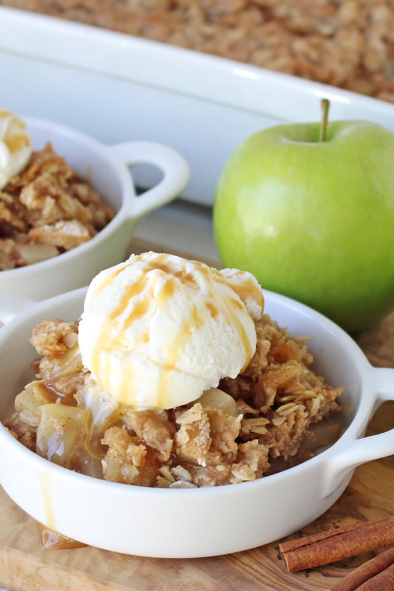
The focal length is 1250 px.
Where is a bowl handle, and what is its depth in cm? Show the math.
Position in the image: (163, 162)
Edge pixels: (140, 141), (170, 201)
Apparent size = √((170 − 140)² + (201 − 141)²) = 67 px
True size ≈ 3.0 cm
Distance = focal length × true size ÷ apparent size = 1250 × 3.0 ÷ 67 = 56.0 cm
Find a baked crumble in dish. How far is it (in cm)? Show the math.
Position in the image: (184, 432)
Edge pixels: (5, 422), (337, 410)
Apparent size = √((337 − 5)² + (422 − 410)²) = 332 px
True size ≈ 11.3 cm
Distance = focal length × true size ÷ apparent size = 1250 × 11.3 ÷ 332 = 42.5 cm
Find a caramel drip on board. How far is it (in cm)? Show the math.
Position in the image: (56, 539)
Edge pixels: (39, 533), (82, 547)
Apparent size = √((82 − 39)² + (547 − 533)²) = 45 px
True size ≈ 1.5 cm
Distance = focal length × true size ÷ apparent size = 1250 × 1.5 ÷ 45 = 41.7 cm
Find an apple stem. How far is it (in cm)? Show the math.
Position in the image: (324, 118)
Edge pixels: (322, 141), (325, 98)
Apparent size = √((325 − 322)² + (141 − 98)²) = 43 px
True size ≈ 1.8 cm
Distance = focal length × true size ÷ apparent size = 1250 × 1.8 ÷ 43 = 52.3 cm
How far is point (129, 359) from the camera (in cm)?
41.1
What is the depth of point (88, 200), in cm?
56.8
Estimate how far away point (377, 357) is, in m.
0.523
